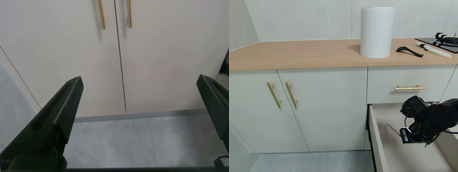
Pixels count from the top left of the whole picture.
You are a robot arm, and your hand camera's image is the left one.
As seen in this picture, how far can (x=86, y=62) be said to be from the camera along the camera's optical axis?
58.7 cm

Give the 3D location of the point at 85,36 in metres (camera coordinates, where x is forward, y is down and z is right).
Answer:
(0.522, -0.159, -0.092)

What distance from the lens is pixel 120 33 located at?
514mm

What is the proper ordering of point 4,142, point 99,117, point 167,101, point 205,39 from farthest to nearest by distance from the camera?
point 99,117 > point 167,101 > point 4,142 > point 205,39

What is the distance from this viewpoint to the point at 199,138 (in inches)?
29.88

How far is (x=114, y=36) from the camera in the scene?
1.706 ft

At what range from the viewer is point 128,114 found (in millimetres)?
861

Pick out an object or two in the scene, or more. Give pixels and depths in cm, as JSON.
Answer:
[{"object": "cabinet doors", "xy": [122, 48], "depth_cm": 54.8}]

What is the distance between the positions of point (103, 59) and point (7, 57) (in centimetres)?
32.8

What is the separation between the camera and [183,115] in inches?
33.79

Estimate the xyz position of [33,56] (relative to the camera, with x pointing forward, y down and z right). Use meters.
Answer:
(0.566, -0.102, -0.278)

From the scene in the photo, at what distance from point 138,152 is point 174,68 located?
0.434 m

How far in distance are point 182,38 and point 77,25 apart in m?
0.351

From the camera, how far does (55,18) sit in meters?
0.485

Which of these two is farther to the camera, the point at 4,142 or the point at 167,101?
the point at 167,101

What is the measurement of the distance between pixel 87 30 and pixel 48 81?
10.66 inches

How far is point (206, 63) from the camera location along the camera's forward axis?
58.9 cm

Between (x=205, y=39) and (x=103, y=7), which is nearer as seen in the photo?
(x=103, y=7)
